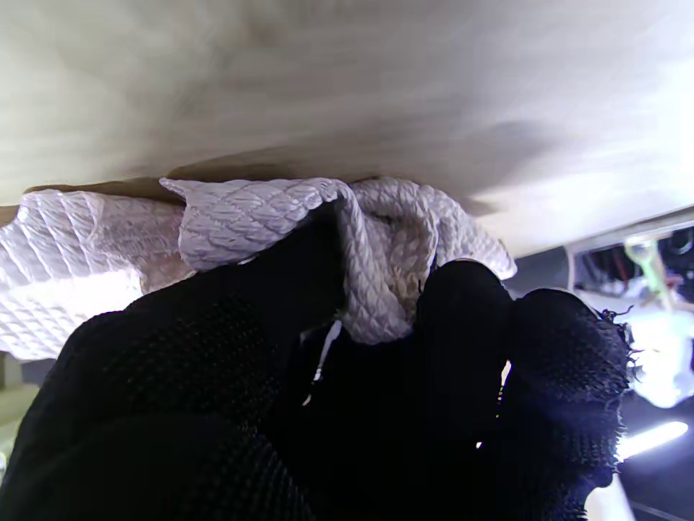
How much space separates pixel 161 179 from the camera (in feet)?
0.216

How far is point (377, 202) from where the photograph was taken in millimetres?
98

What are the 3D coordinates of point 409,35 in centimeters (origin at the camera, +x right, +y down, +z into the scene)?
(0.7, -2.5, 4.6)

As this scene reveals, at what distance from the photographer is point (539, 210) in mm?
211

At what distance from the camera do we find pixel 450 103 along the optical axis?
66 mm

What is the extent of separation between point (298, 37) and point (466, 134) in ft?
0.159

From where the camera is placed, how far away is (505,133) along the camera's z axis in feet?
0.283

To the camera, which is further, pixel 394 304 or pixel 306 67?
pixel 394 304

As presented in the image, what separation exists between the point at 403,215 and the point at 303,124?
0.159 feet

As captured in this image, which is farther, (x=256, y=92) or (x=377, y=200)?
(x=377, y=200)

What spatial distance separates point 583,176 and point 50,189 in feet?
0.525

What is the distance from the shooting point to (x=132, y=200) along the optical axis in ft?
0.240

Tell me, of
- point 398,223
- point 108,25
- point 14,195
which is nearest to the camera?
point 108,25

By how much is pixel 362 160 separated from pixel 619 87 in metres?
0.046

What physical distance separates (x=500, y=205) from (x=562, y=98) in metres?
0.099

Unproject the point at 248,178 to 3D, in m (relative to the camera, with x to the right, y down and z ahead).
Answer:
(-0.020, -0.016, 0.077)

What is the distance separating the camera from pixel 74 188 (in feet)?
0.206

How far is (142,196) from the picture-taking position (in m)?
0.074

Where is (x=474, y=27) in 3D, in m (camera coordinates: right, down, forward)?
(0.014, -0.027, 0.048)

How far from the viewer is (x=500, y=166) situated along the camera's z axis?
110mm

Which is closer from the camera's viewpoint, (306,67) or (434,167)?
(306,67)

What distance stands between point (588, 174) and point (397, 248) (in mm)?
88

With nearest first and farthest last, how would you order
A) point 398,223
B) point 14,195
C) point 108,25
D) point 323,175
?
point 108,25 < point 14,195 < point 323,175 < point 398,223
